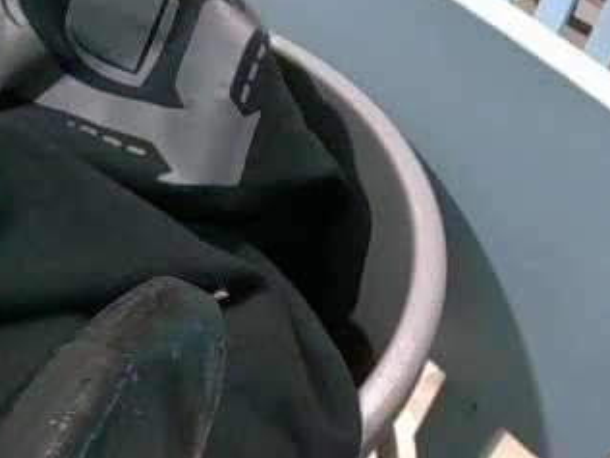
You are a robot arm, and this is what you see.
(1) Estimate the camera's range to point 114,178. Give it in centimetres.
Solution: approximately 32.1 cm
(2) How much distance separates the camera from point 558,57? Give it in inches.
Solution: approximately 13.9 in
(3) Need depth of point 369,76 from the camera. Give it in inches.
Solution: approximately 17.1 in
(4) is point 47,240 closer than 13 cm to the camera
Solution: no
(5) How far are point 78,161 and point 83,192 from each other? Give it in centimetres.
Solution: approximately 1.5 cm
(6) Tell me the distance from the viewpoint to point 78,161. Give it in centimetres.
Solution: approximately 30.9 cm
